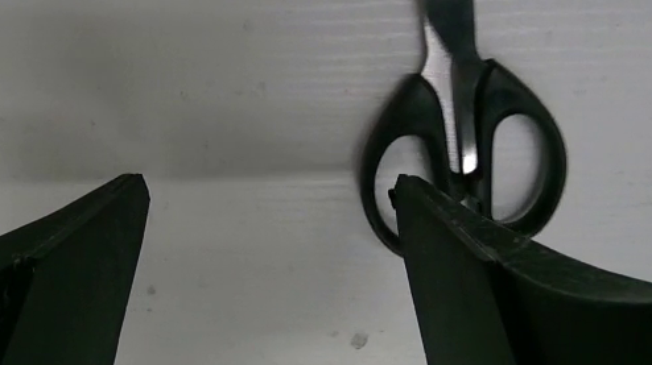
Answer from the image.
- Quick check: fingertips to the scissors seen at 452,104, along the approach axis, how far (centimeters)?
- 2.1 centimeters.
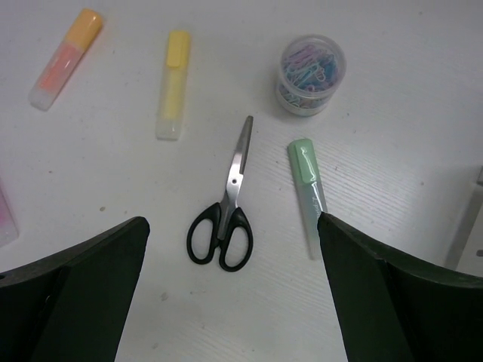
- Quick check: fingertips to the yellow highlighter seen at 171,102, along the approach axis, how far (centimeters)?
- 17.8 centimeters.
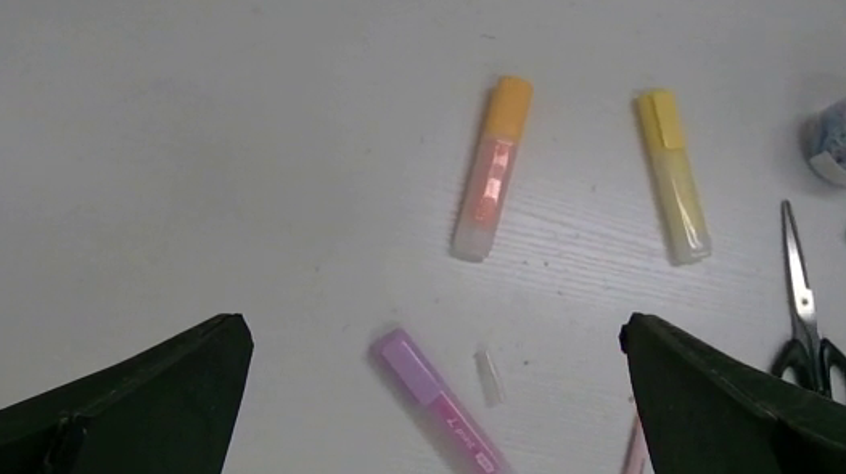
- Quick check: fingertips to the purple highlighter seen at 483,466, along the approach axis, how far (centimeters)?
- 4.9 centimeters.
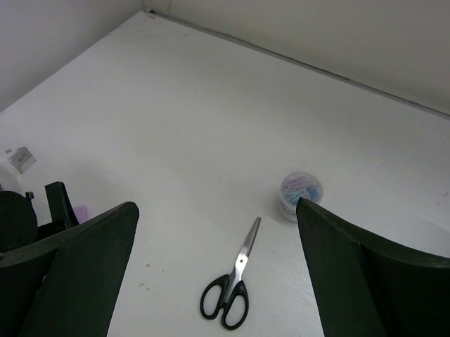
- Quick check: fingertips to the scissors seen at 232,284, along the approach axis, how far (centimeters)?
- 4.1 centimeters.
